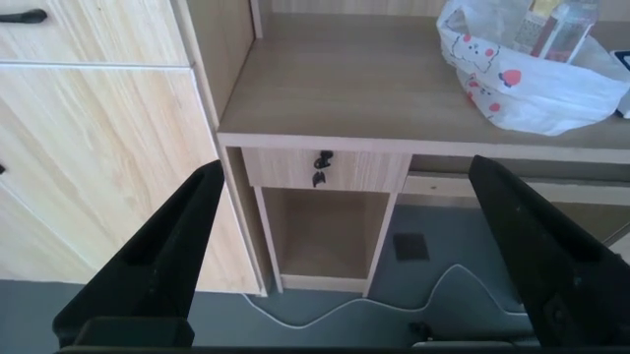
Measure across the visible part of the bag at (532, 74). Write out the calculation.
Actual size ≈ 29.9 cm
Opposite edges: (438, 19), (605, 117)
Size in pixels = √((605 - 438)² + (117 - 19)²) = 194 px
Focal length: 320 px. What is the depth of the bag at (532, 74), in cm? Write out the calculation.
Depth = focal length · actual size / size in pixels = 320 · 29.9 / 194 = 49.3 cm
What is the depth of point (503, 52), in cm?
48.4
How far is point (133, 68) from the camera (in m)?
0.43
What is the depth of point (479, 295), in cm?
103.5
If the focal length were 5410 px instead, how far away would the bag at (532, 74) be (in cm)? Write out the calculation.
Depth = focal length · actual size / size in pixels = 5410 · 29.9 / 194 = 833.8 cm
